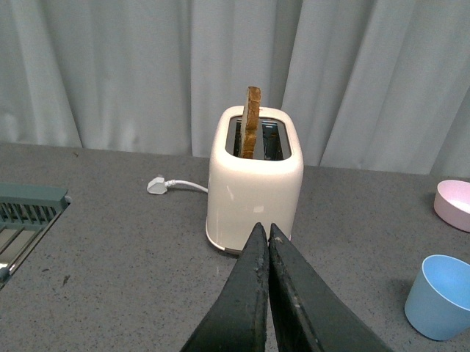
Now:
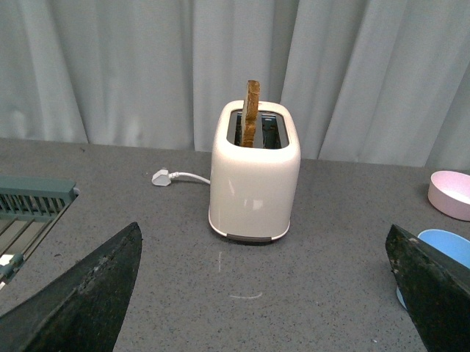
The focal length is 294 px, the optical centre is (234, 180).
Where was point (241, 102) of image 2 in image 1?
[240, 108]
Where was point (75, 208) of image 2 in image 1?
[66, 218]
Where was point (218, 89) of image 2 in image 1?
[217, 93]
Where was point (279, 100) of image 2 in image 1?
[280, 105]
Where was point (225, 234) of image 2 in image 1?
[222, 248]
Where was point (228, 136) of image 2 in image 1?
[227, 145]
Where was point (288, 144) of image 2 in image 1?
[290, 154]
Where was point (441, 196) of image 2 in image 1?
[448, 206]
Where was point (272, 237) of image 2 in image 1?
hidden
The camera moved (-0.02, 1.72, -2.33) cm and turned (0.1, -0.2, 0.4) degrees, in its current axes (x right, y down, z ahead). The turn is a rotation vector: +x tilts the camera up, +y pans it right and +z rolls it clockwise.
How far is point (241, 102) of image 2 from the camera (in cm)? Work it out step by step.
In image 1: (240, 108)
Lens distortion: small
Without the rotation = (240, 108) rotated by (-0.1, 0.2, -0.4) degrees = (241, 108)
Parallax in y = 108 - 102 = 6 px, too small to triangulate
Depth by eye ≈ 52.7 cm
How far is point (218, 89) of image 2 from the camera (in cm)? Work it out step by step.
In image 1: (217, 93)
Lens distortion: small
Without the rotation = (217, 93) rotated by (-0.1, 0.2, -0.4) degrees = (217, 94)
Parallax in y = 94 - 89 = 5 px, too small to triangulate
Depth by eye ≈ 63.2 cm
